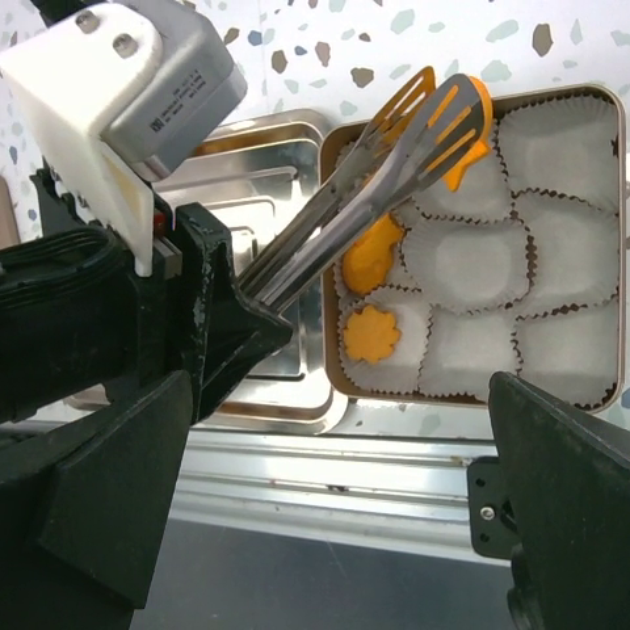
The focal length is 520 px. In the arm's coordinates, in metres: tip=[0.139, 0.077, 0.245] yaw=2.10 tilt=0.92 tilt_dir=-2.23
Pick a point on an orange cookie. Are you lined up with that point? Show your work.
Orange cookie: pixel (369, 335)
Going straight down, the gripper lands at: (489, 334)
Gap right in the picture ~ -0.084 m
Gap up in the picture ~ -0.002 m
Picture right, in the arm's axes = (cos(yaw), sin(yaw)) = (cos(2.10), sin(2.10)) = (-0.505, 0.863)
Picture up, in the arm's axes = (-sin(yaw), cos(yaw)) = (-0.863, -0.505)
Move = gap right * picture right + gap up * picture up = -0.084 * (-0.505, 0.863) + (-0.002) * (-0.863, -0.505) = (0.044, -0.071) m
Target = tip + move = (0.139, 0.077) + (0.044, -0.071) = (0.183, 0.006) m
Length of the move = sqrt(0.044**2 + (-0.071)**2) = 0.084 m
Lined up (within 0.02 m)? 0.084 >= 0.02, so no
